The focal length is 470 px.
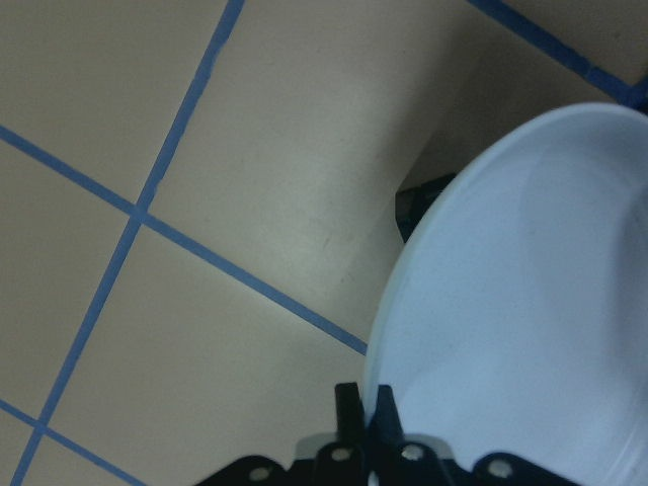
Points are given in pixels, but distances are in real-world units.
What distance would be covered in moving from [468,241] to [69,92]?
0.972 ft

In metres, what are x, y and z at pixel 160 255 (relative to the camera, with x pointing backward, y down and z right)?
(-0.358, 0.008, -0.127)

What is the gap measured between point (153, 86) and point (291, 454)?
1.010 feet

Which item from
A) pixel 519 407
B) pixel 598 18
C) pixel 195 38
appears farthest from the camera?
pixel 195 38

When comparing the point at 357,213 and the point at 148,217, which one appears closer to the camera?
the point at 357,213

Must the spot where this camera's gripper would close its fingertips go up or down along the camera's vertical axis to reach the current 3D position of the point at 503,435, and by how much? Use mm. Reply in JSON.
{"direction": "down", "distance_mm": 29}

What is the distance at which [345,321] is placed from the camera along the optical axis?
1.157 ft

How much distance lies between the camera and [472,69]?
290mm

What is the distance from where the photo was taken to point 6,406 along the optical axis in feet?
1.39

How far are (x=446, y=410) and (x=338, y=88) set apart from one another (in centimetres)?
20.6

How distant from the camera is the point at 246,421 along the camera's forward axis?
1.289ft

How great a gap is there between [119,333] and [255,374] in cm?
11.6

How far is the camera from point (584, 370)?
0.22 m

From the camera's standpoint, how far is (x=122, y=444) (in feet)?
1.37

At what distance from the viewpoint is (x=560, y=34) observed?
278 mm

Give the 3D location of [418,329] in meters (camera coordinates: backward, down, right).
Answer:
(-0.187, 0.034, 0.037)

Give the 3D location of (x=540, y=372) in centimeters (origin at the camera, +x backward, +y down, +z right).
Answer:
(-21.5, 5.8, 9.8)

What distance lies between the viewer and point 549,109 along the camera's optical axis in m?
0.29

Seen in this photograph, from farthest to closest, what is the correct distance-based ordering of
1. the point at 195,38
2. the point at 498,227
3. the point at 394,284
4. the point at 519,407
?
the point at 195,38, the point at 519,407, the point at 498,227, the point at 394,284

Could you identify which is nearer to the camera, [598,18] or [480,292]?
[480,292]

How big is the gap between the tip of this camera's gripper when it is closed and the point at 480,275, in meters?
0.08

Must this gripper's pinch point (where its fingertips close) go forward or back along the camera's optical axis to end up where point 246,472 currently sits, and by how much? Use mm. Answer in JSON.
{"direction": "back", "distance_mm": 56}

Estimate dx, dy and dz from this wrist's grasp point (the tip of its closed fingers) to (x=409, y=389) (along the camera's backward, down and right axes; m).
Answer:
(-0.029, 0.001, 0.021)

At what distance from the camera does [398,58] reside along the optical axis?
11.59 inches

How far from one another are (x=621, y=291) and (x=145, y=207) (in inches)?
11.99

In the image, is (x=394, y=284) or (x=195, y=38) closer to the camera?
(x=394, y=284)

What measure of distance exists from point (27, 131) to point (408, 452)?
357 mm
